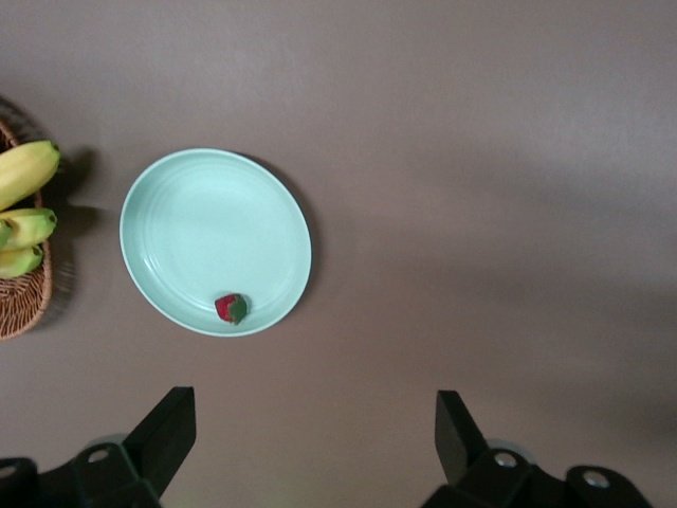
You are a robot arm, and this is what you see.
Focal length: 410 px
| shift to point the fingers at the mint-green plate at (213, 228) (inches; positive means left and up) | [5, 3] |
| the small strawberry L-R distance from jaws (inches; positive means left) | 4 |
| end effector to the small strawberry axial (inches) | 11 |
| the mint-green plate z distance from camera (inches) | 17 |
